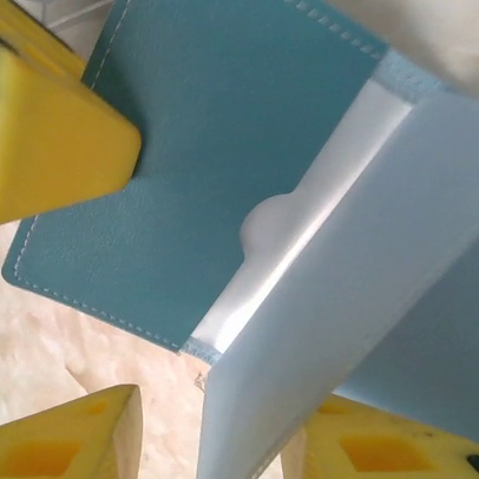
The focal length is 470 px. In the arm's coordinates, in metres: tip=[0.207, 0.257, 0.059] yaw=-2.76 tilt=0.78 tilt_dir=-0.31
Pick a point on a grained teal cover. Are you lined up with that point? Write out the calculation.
Grained teal cover: at (235, 70)
Going straight down, the gripper lands at: (313, 356)
Error right in the image ≈ -0.002 m
Error up in the image ≈ 0.072 m
Image right, in the arm's axes = (cos(yaw), sin(yaw)) = (cos(-2.76), sin(-2.76)) = (-0.928, -0.372)
Image up, in the arm's axes = (-sin(yaw), cos(yaw)) = (0.372, -0.928)
Move = error right · image right + error up · image up = -0.002 · (-0.928, -0.372) + 0.072 · (0.372, -0.928) = (0.029, -0.066) m
Goal = tip + move = (0.207, 0.257) + (0.029, -0.066) = (0.236, 0.191) m
Distance to move = √(0.029² + (-0.066)²) = 0.072 m
Lined up (within 0.02 m)? 0.072 ≥ 0.02, so no
